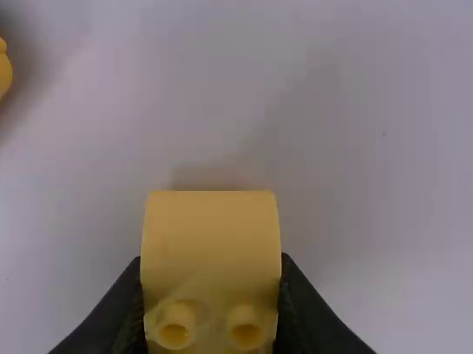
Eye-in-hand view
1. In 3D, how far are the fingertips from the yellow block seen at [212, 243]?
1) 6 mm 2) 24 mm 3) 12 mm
2
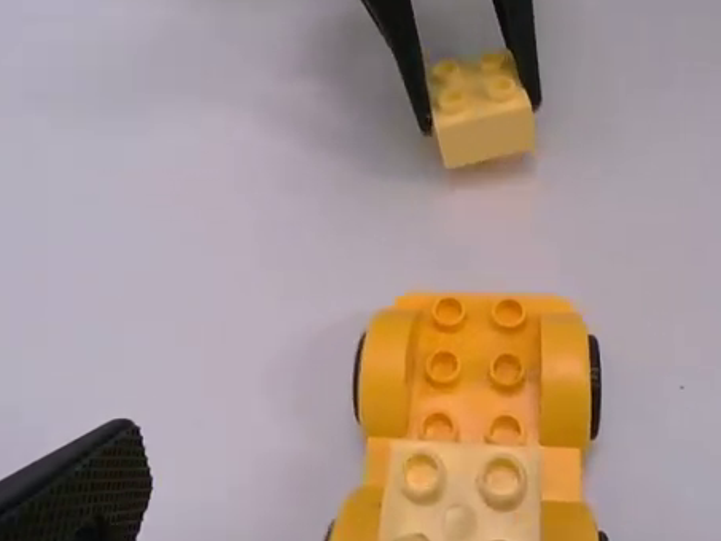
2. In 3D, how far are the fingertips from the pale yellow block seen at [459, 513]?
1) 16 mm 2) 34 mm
2
